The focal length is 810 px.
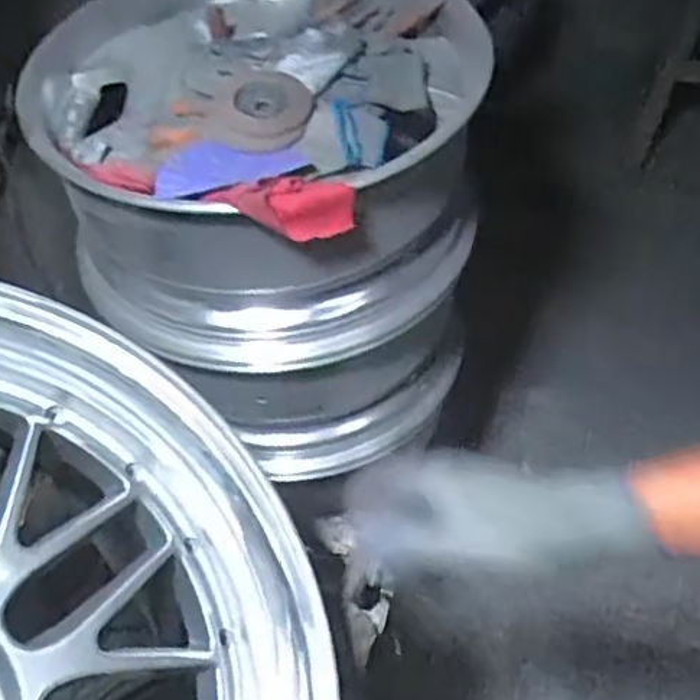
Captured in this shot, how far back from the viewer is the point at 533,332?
211.1 cm

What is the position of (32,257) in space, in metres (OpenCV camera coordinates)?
(-0.435, -0.127, 1.095)

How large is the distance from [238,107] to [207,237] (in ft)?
0.458

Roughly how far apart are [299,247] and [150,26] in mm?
420

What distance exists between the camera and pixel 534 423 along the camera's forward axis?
1906 millimetres

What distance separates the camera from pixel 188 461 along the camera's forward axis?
0.551 meters

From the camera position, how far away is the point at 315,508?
3.460 feet

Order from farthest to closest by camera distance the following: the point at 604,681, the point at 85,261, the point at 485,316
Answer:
the point at 485,316 > the point at 604,681 > the point at 85,261

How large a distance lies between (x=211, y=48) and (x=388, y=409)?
0.487 m

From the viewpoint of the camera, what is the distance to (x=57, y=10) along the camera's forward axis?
95.7cm

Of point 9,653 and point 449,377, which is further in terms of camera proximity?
point 449,377

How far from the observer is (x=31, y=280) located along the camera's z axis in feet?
3.604

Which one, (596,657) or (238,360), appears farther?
(596,657)

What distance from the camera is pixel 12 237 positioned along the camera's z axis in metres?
1.064

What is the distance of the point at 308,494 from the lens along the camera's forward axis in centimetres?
104.5

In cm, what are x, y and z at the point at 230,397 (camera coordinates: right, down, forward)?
(-13.8, 5.5, 92.5)

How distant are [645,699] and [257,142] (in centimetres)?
99.5

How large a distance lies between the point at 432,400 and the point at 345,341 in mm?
300

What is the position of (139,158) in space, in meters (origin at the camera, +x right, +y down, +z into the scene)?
(-0.205, -0.186, 0.782)

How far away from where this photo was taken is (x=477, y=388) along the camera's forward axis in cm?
186.3

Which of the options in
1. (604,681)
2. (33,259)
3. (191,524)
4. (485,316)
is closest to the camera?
(191,524)

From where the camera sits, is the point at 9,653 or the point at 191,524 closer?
the point at 9,653

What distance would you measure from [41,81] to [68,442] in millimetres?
496
